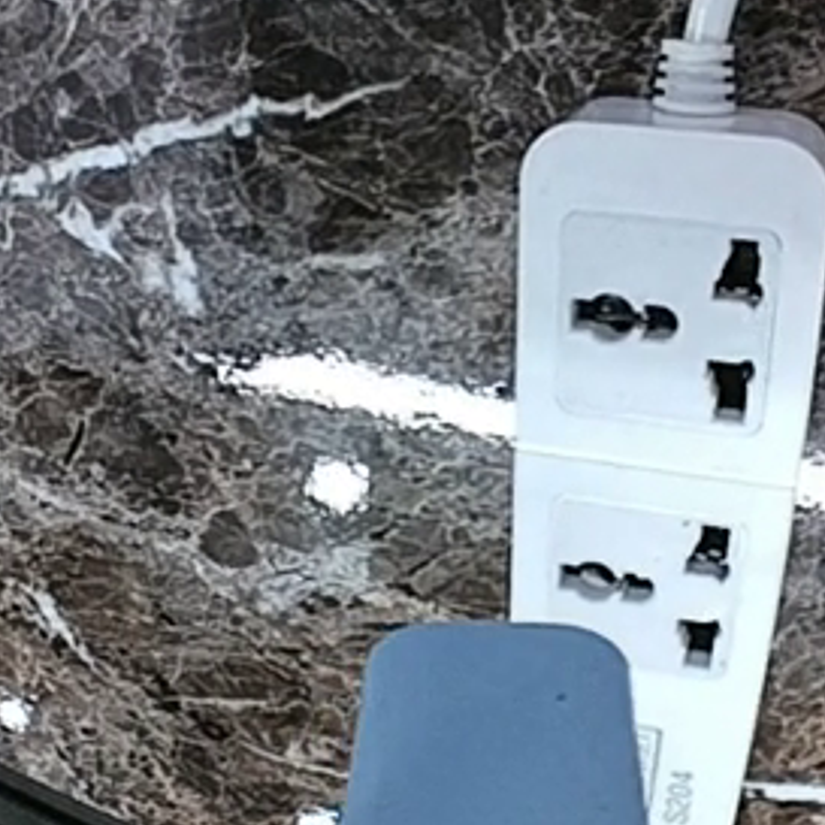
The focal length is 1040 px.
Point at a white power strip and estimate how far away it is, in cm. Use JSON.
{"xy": [675, 246], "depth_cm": 15.5}
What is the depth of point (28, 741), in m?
0.312
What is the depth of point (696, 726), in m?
0.186
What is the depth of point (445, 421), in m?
0.215
